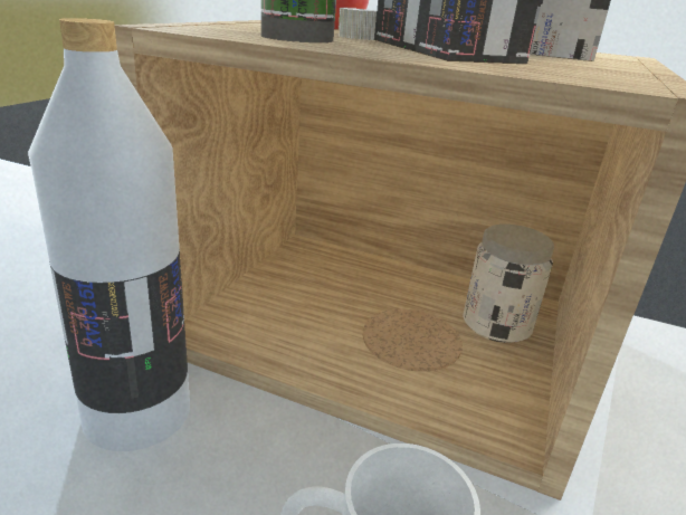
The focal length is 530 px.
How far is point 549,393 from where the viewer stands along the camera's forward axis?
19.40 inches

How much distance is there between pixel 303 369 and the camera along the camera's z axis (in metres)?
0.495

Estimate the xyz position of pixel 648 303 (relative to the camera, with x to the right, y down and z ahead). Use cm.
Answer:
(139.8, 20.9, 241.9)

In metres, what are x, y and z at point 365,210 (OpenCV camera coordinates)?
(0.030, -0.062, 0.699)

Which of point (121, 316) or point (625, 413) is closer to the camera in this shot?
point (121, 316)

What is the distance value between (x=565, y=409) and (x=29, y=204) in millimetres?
810

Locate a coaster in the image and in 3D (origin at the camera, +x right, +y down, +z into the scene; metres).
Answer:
(412, 340), at (0.072, 0.085, 0.544)

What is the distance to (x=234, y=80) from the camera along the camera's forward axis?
20.72 inches

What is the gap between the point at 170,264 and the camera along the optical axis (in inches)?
14.79

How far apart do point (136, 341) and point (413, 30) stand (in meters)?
0.304

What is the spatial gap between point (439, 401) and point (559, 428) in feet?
0.362

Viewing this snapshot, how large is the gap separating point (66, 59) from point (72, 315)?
168 millimetres

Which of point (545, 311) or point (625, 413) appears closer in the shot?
point (625, 413)

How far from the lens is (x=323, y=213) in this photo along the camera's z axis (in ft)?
2.384

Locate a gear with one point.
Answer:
(356, 24)

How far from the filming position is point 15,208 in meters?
0.805

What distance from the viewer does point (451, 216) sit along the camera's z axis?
0.656 meters

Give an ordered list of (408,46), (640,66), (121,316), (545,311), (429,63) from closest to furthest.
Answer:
1. (429,63)
2. (121,316)
3. (408,46)
4. (640,66)
5. (545,311)

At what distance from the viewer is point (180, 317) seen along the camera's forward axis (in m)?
0.407

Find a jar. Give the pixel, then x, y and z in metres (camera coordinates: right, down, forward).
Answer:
(508,283), at (0.164, 0.025, 0.522)

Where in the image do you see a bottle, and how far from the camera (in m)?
[112,245], 0.336 m
